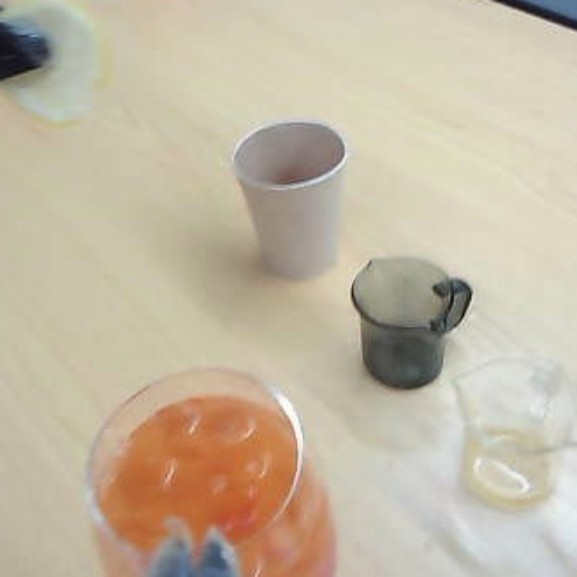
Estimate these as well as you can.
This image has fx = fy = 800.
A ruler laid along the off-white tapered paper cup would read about 10.7 cm.
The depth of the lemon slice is 29.4 cm.
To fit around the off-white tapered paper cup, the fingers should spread 6.2 cm.
